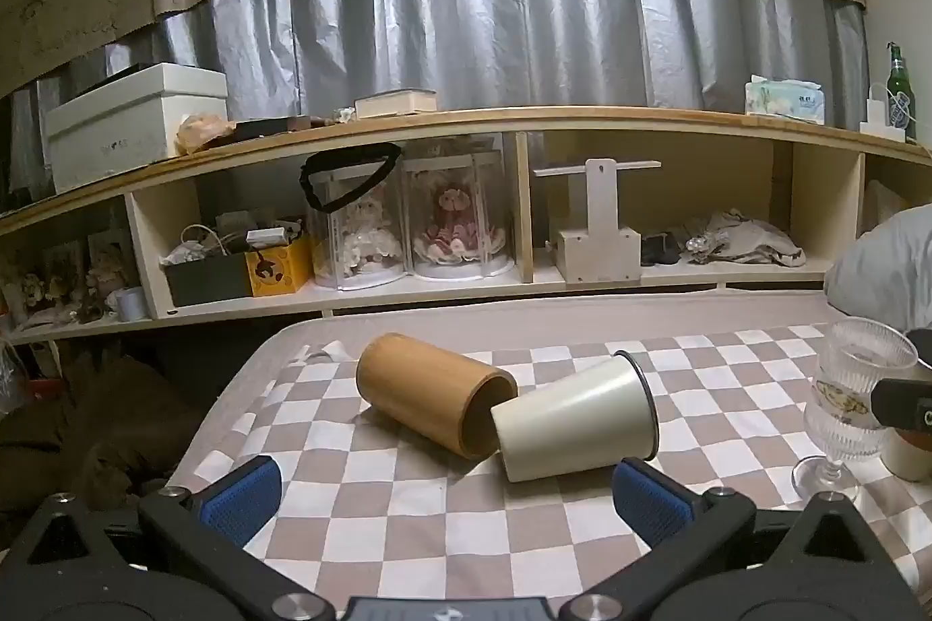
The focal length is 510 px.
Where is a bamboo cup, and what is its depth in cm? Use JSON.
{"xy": [442, 394], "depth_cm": 36.4}
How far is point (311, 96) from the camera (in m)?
1.022
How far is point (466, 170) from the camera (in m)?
0.826
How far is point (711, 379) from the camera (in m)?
0.438
